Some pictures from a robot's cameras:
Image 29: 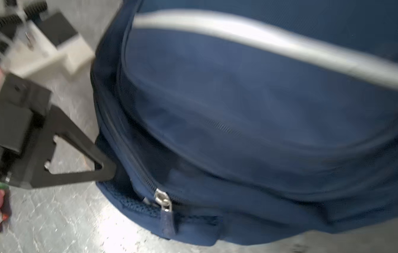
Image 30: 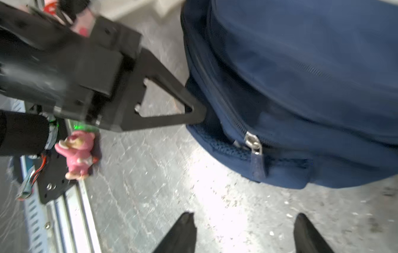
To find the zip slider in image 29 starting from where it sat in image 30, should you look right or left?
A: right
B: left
B
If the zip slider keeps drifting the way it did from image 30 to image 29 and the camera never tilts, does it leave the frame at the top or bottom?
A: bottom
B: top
A
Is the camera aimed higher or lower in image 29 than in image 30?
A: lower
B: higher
B
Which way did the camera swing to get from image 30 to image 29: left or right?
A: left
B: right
B
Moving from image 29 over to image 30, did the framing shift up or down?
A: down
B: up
A
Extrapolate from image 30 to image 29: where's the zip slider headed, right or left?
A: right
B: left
B
